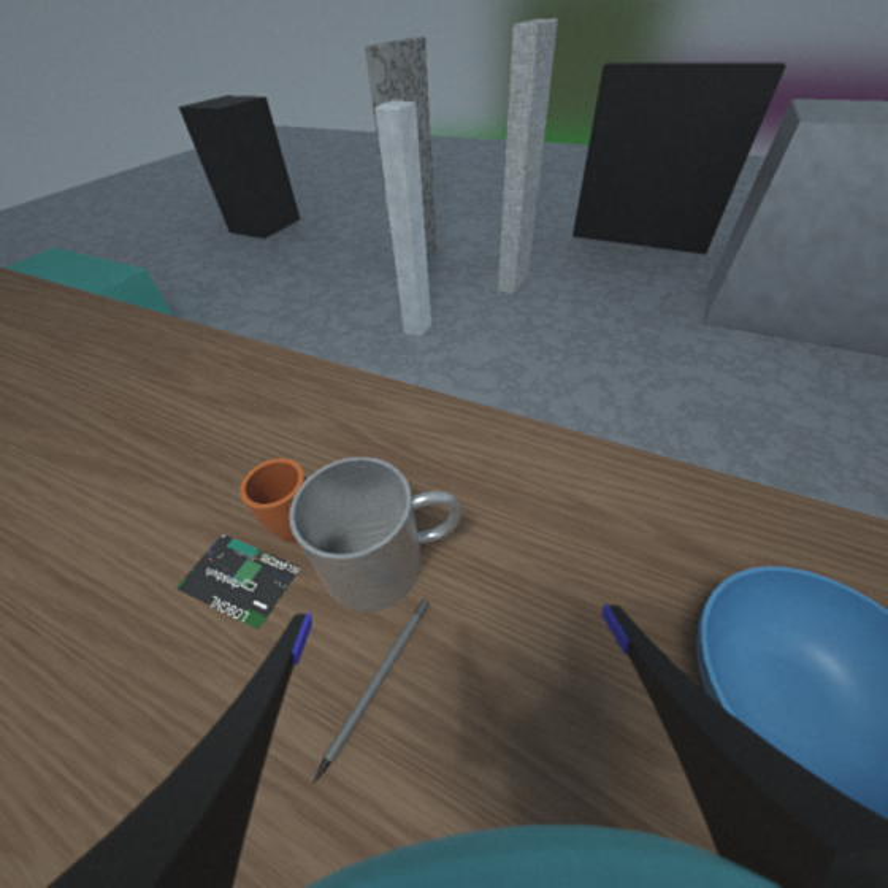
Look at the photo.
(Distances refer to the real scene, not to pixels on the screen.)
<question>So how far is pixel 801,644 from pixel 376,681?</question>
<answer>0.29 meters.</answer>
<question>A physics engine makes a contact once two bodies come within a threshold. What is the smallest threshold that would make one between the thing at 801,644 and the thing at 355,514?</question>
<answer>0.17 meters.</answer>
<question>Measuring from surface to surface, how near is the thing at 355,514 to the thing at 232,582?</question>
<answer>0.02 meters.</answer>
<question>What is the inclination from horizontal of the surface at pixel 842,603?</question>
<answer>75°.</answer>
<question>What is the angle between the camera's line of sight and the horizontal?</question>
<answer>48°.</answer>
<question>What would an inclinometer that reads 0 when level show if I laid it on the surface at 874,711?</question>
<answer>41°.</answer>
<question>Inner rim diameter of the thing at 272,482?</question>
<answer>0.04 meters.</answer>
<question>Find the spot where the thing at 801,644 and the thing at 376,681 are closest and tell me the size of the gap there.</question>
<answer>0.18 meters.</answer>
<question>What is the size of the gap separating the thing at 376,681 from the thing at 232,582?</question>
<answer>0.10 meters.</answer>
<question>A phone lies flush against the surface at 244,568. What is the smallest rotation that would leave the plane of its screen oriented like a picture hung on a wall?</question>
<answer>90°.</answer>
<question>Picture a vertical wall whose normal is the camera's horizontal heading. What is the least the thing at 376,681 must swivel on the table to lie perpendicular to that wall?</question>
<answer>34°.</answer>
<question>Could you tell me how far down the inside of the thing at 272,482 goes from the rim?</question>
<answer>0.06 meters.</answer>
